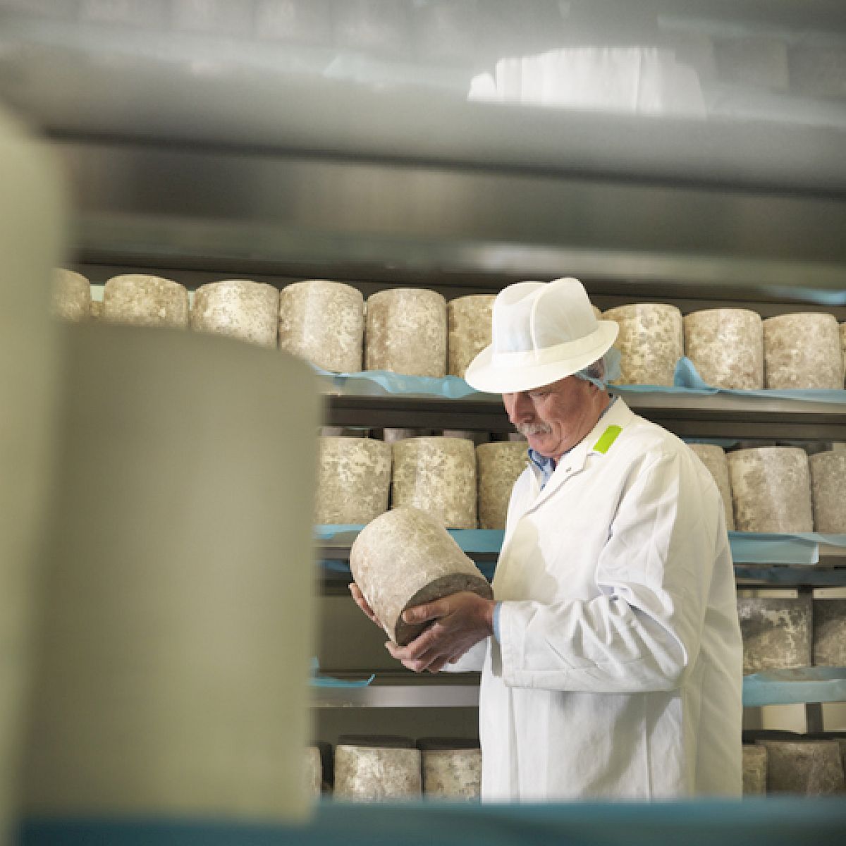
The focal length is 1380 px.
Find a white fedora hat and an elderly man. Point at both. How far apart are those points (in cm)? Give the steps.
White fedora hat: at (538, 338), depth ≈ 281.4 cm
Elderly man: at (593, 583), depth ≈ 266.7 cm
Difference across the image ≈ 49.3 cm
Depth difference = 281.4 − 266.7 = 14.7 cm
Distance = √(difference across the image² + depth difference²) = √(49.3² + 14.7²) = 51.4 cm
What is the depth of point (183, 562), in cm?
124.8
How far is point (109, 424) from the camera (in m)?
1.244
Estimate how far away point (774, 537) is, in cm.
352.9
